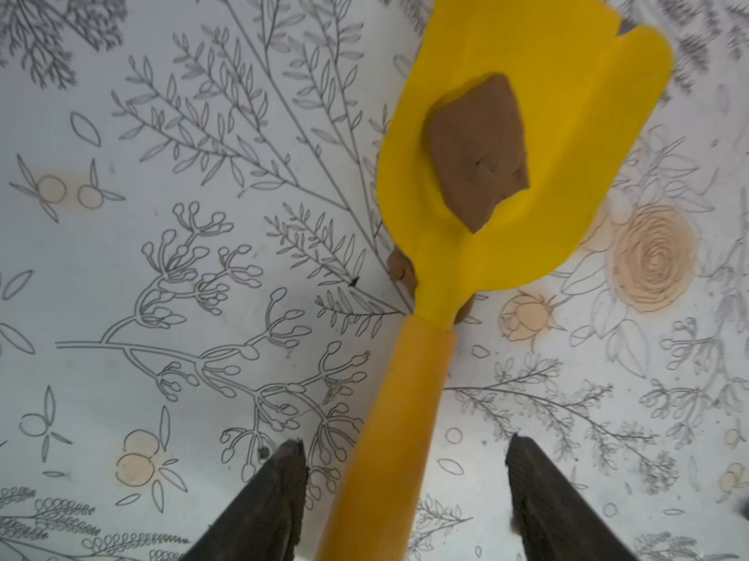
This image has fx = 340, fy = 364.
Input: Please estimate how far the yellow hand trowel at [518, 23] lies ahead of the gripper tips along its pointing axis. (in mm)
Output: 51 mm or so.
Input: does the gripper need to shift right to line up with the yellow hand trowel at [518, 23]
(Y/N)
Output: Y
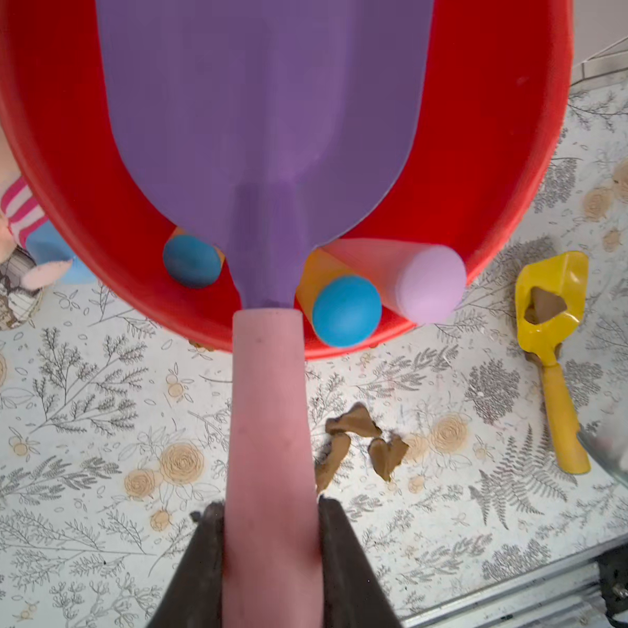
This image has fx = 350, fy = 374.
Input: Please estimate how far the yellow hand trowel at [550, 295] lies ahead of the gripper tips along its pointing axis. (in mm)
Output: 243 mm or so.
Input: does the gripper need to shift right to line up with the yellow hand trowel at [550, 295]
(Y/N)
Output: Y
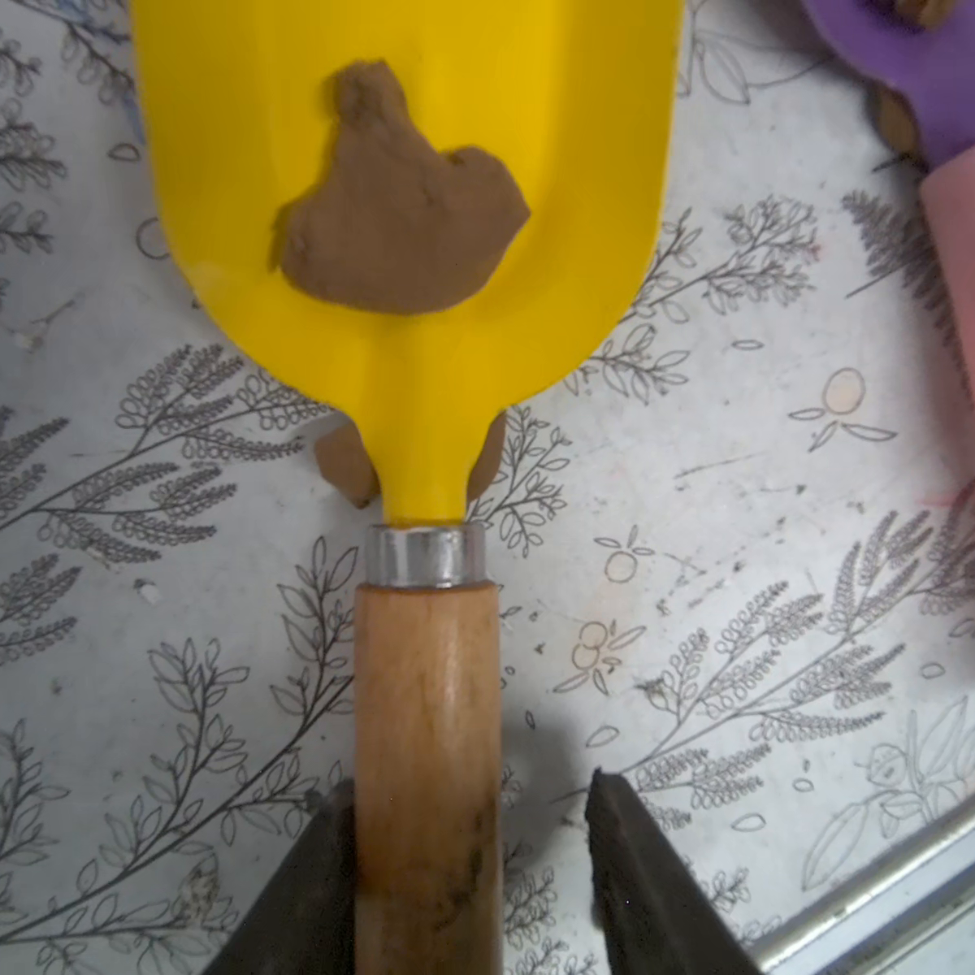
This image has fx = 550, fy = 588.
Input: Please estimate how far the yellow hand trowel at [535, 79] lies ahead of the gripper tips along its pointing axis. (in mm)
Output: 36 mm or so.
